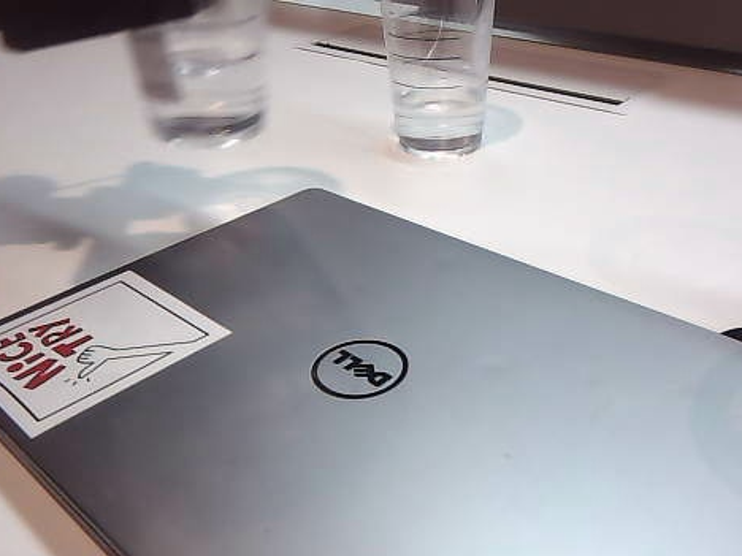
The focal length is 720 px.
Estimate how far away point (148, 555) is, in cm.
22.5
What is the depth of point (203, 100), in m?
0.387
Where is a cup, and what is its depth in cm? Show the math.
Position in the image: (435, 38)
Opposite edges: (390, 77), (487, 77)
Apparent span = 487 − 390 = 97 px
Actual span ≈ 6.8 cm
Depth = focal length × actual span ÷ apparent span = 720 × 6.8 ÷ 97 = 50.5 cm
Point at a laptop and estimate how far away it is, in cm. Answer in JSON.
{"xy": [325, 412], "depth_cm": 27.3}
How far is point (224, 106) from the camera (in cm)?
39.3
